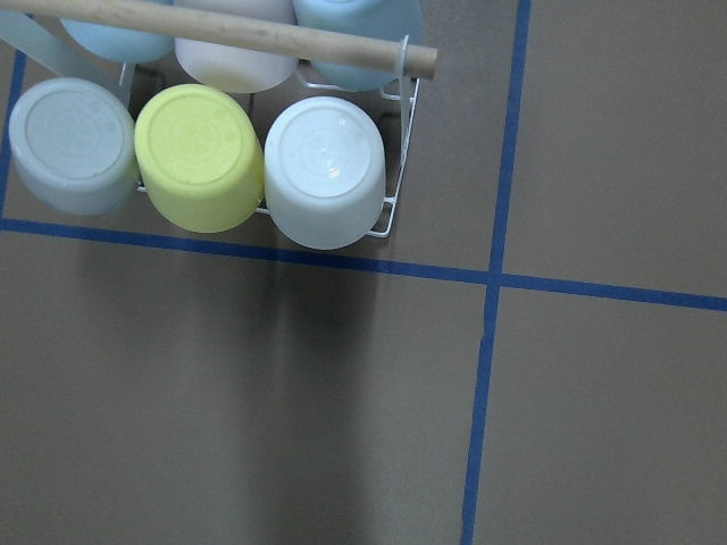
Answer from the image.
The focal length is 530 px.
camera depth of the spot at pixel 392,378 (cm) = 39.9
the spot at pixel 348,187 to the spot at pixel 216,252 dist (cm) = 19.2
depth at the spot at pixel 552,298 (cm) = 39.5
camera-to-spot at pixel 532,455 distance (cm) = 39.0
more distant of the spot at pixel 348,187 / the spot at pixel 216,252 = spot at pixel 216,252
